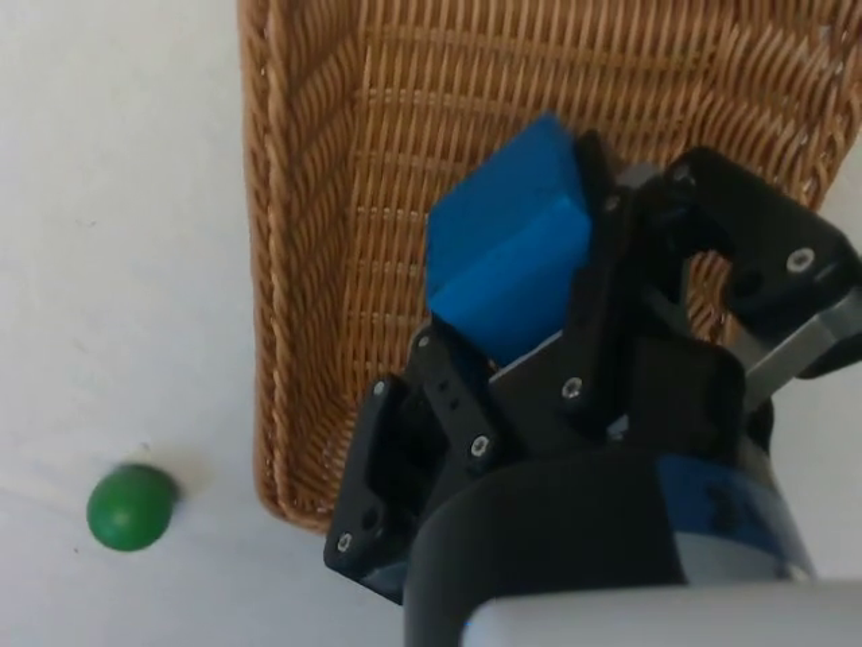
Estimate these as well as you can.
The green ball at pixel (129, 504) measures 4.3 centimetres across.
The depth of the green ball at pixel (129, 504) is 42.8 centimetres.
